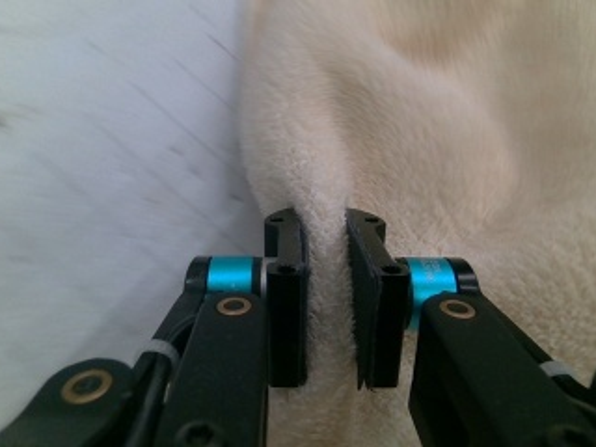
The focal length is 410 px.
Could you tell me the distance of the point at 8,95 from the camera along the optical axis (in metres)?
0.12

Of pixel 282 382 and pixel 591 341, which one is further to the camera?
pixel 591 341

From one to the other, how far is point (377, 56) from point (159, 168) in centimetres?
8.9

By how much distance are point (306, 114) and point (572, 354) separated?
0.10 metres

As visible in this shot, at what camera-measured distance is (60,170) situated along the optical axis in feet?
0.38

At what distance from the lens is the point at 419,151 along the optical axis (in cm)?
14.3

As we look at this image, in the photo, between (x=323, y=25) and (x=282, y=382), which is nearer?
(x=282, y=382)

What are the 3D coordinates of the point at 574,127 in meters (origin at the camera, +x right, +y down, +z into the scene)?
(0.109, -0.038, 0.163)

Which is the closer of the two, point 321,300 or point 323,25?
point 321,300

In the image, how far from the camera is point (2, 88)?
119 mm

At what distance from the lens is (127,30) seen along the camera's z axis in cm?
14.4

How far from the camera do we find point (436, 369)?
68 millimetres

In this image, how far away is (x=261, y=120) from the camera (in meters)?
0.12

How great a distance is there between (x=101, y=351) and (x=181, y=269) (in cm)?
3.0

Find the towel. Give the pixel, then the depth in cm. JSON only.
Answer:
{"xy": [490, 168], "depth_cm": 15.6}

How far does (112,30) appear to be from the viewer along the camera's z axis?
0.14 meters

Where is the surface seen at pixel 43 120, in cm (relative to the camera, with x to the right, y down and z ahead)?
(-7.8, -3.2, 12.0)

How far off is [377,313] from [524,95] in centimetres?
14.4
